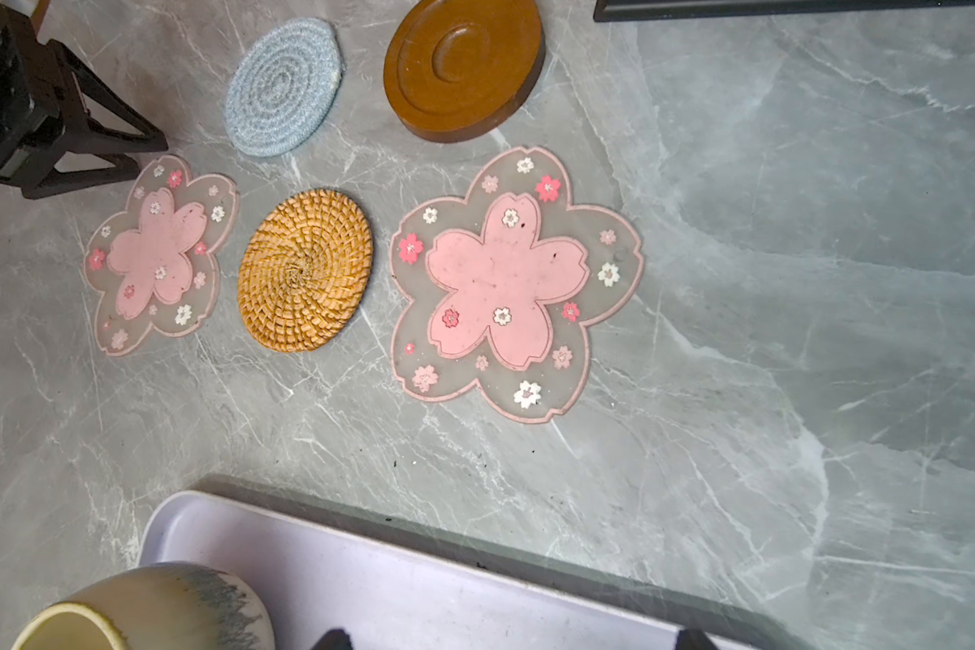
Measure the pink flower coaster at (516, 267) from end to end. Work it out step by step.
Actual size: about 14.6 cm
Opposite edges: (441, 401), (564, 168)
Size in pixels = sqrt((564 - 441)^2 + (401 - 168)^2) = 263 px
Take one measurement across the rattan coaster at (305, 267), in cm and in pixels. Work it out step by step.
Actual size: about 10.6 cm
Opposite edges: (272, 348), (338, 192)
Size in pixels = sqrt((338 - 272)^2 + (348 - 192)^2) = 169 px
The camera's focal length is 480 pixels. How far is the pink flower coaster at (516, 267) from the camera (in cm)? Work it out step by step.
Distance from the camera = focal length * actual size / size in pixels = 480 * 14.6 / 263 = 26.6 cm
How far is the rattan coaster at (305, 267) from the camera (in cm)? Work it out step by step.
Distance from the camera = focal length * actual size / size in pixels = 480 * 10.6 / 169 = 30.1 cm
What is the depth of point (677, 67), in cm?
27.5
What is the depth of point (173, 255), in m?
0.368
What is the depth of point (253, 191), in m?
0.358
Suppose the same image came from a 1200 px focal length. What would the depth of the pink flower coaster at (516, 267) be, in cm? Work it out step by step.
Distance from the camera = focal length * actual size / size in pixels = 1200 * 14.6 / 263 = 66.6 cm
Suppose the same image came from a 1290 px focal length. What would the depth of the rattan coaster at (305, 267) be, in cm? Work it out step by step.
Distance from the camera = focal length * actual size / size in pixels = 1290 * 10.6 / 169 = 80.9 cm
